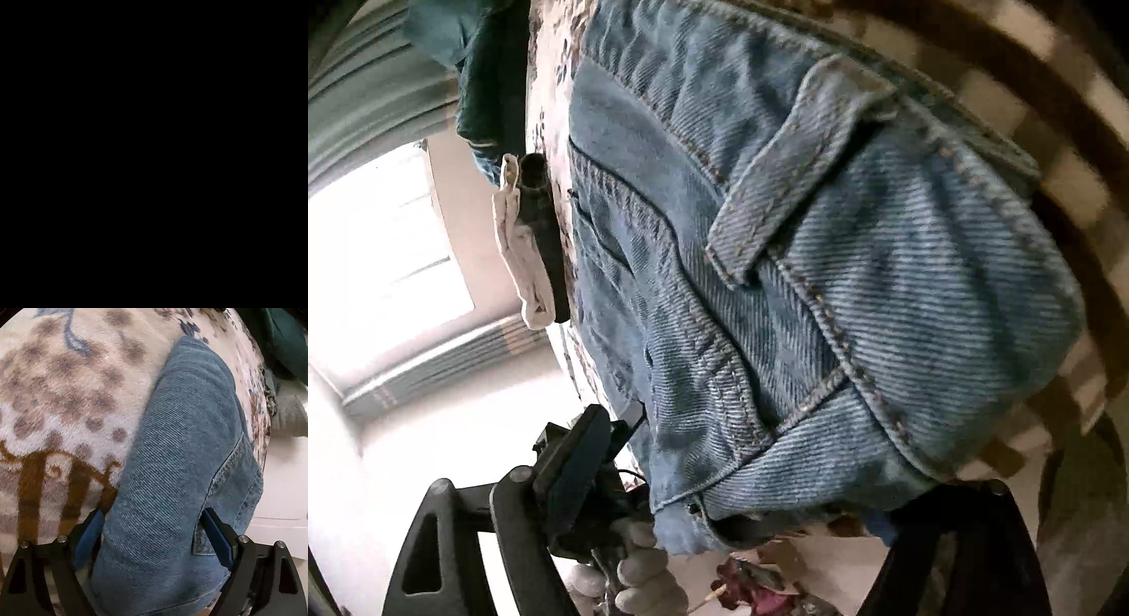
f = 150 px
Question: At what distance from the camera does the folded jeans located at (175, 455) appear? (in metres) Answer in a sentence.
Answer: From the lens, the folded jeans located at (175, 455) are about 0.088 m away.

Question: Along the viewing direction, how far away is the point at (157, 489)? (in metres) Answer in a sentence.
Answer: In this image, the depth of the point at (157, 489) is roughly 0.083 m.

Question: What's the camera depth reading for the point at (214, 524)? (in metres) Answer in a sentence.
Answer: The depth at the point at (214, 524) is 0.086 m.

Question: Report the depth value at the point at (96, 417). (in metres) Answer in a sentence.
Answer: By my estimate, the point at (96, 417) is 0.093 m from the camera.

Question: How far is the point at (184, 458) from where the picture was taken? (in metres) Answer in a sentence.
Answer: From the lens, the point at (184, 458) is about 0.089 m away.

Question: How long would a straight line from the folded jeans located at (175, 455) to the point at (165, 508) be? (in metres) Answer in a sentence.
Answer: Measured point to point, the folded jeans located at (175, 455) and the point at (165, 508) are 0.032 m apart.

